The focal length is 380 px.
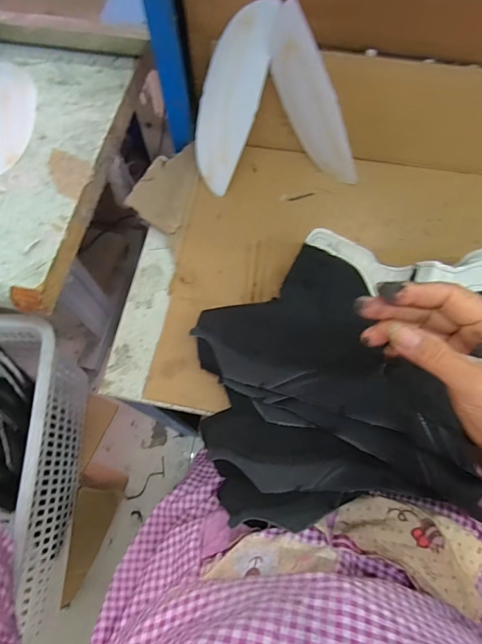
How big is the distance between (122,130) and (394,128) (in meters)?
0.387

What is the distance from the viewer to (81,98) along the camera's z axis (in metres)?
0.551

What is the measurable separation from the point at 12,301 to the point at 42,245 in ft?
0.245

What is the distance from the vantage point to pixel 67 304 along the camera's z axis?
91.7 centimetres

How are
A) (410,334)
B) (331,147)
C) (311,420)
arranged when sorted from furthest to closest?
(331,147) > (311,420) > (410,334)

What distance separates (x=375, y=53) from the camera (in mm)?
463

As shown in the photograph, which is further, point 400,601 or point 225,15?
point 225,15

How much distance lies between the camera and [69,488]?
667mm

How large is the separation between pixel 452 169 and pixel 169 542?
63.0cm

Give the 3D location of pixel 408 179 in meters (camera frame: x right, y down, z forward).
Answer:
(0.241, -0.205, 0.556)

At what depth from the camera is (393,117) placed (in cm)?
53.3

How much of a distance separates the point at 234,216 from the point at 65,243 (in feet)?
0.721

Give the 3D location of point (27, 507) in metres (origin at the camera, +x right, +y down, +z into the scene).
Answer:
(-0.282, 0.245, 0.504)

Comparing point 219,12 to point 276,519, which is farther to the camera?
point 219,12

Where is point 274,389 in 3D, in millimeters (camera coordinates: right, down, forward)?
(32, 66, 375)

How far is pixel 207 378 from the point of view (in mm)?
455

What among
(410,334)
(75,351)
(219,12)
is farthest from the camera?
(75,351)

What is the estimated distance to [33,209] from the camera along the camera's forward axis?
47.6 cm

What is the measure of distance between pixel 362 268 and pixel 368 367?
4.71 inches

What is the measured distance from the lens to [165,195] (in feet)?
1.726

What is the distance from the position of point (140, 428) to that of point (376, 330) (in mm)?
933

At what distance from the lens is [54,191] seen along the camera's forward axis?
1.606 ft
